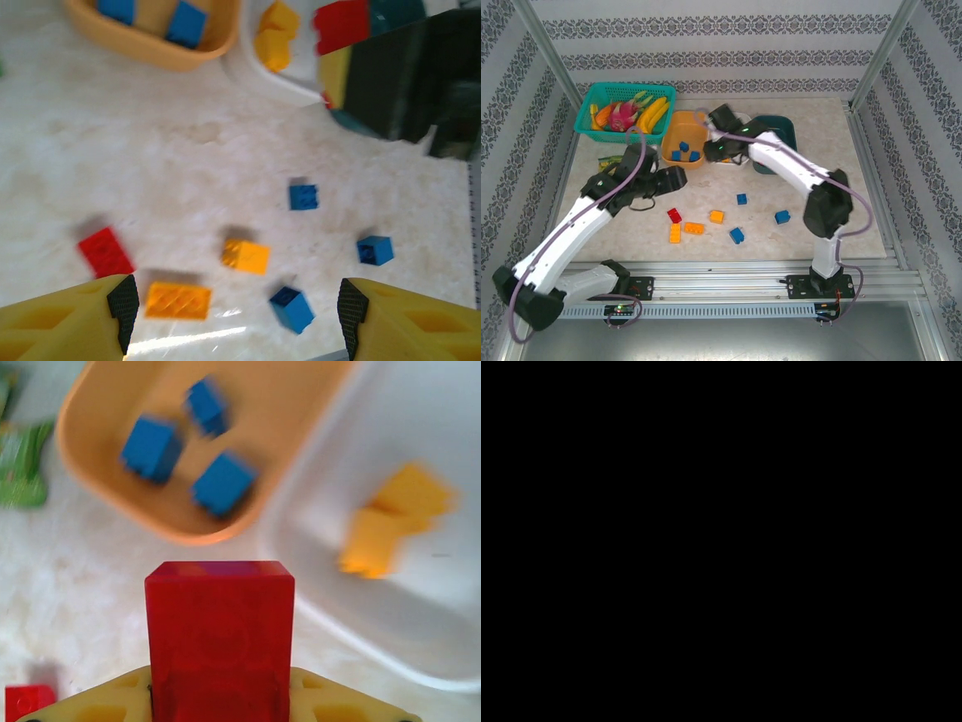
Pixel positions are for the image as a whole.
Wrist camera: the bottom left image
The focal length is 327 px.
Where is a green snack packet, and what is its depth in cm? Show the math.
Pixel: (4, 467)
Edges: (9, 507), (16, 423)
Size in pixels = √((16 − 9)² + (507 − 423)²) = 84 px
True size ≈ 7.6 cm
Distance from the camera = focal length × true size ÷ size in pixels = 327 × 7.6 ÷ 84 = 29.6 cm
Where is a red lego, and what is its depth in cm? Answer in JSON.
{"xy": [220, 641], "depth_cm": 6.6}
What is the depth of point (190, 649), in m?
0.066
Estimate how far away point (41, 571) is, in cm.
29.4
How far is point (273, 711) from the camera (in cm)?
6.9
